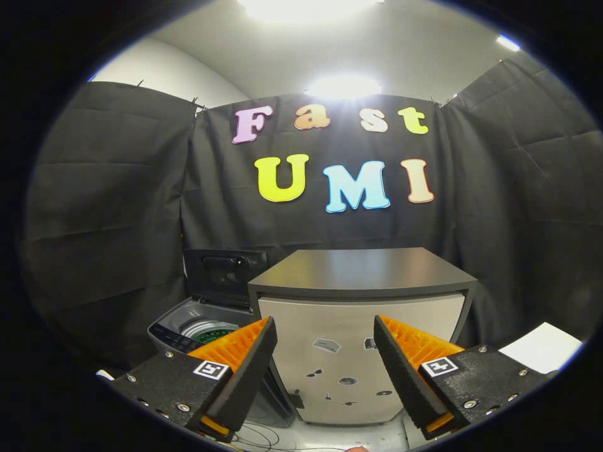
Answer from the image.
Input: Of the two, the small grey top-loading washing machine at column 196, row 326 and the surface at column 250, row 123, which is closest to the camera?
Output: small grey top-loading washing machine at column 196, row 326
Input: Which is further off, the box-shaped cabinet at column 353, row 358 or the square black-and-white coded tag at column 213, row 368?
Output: box-shaped cabinet
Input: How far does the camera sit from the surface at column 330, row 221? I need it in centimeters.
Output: 110.2
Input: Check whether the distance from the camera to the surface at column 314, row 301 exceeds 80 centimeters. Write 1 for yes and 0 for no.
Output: 0
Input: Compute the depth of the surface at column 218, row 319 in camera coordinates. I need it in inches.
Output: 25.8
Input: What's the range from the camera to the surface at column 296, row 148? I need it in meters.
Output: 1.159
